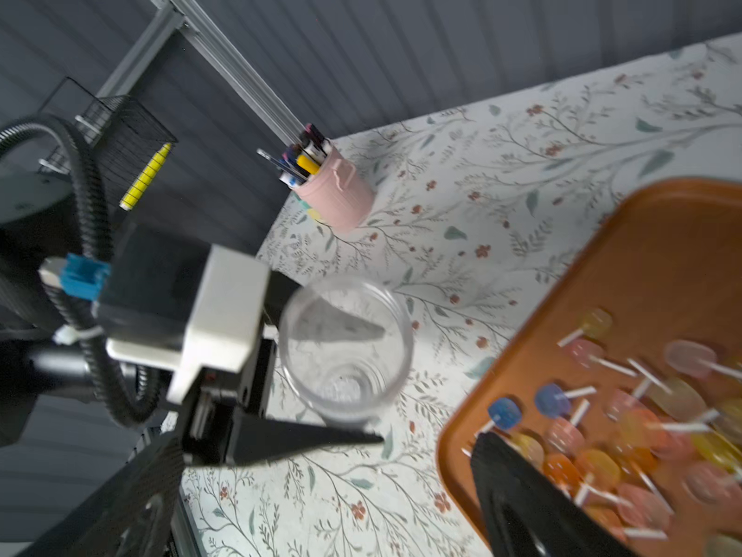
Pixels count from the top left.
Q: Imagine someone sliding the pink bucket near (337,194) over to the orange tray near (684,265). Right or left, in the image?
A: Right
Q: In camera depth, does carrying the pink bucket near (337,194) to the orange tray near (684,265) take it farther from the lens or closer to the lens?
A: Closer
